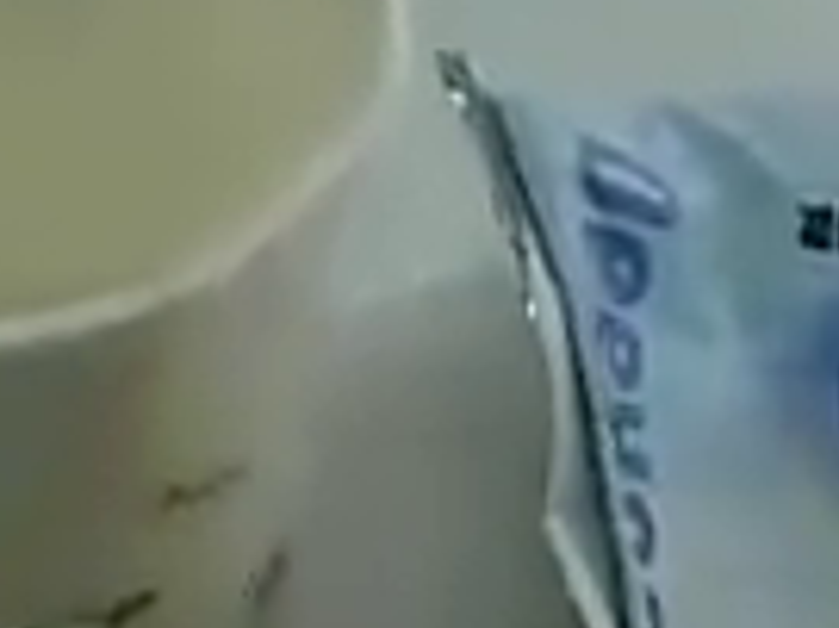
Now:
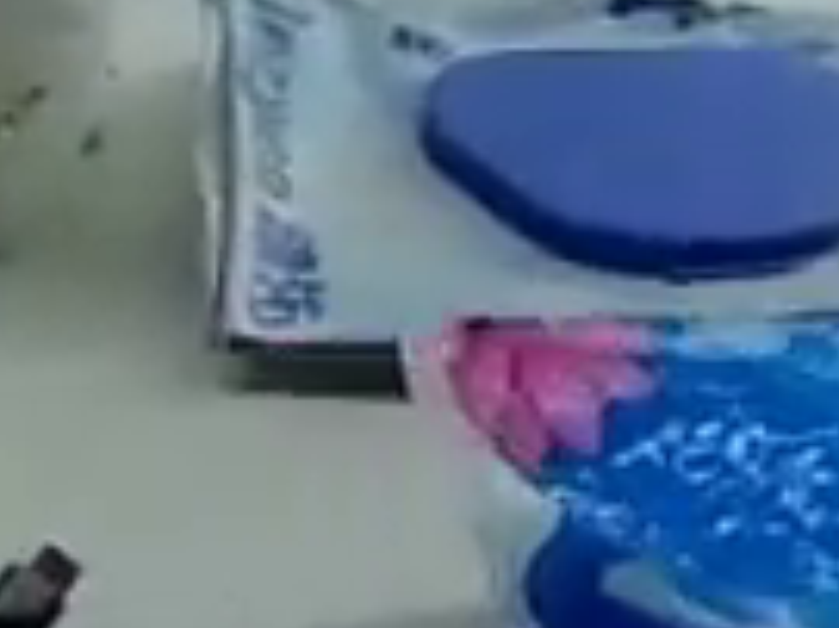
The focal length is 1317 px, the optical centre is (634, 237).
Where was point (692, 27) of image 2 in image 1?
out of view
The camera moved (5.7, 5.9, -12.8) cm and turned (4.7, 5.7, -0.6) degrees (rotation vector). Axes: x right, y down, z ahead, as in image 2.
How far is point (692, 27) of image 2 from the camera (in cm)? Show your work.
In image 1: out of view, so can't triangulate
Depth ≈ 33.6 cm
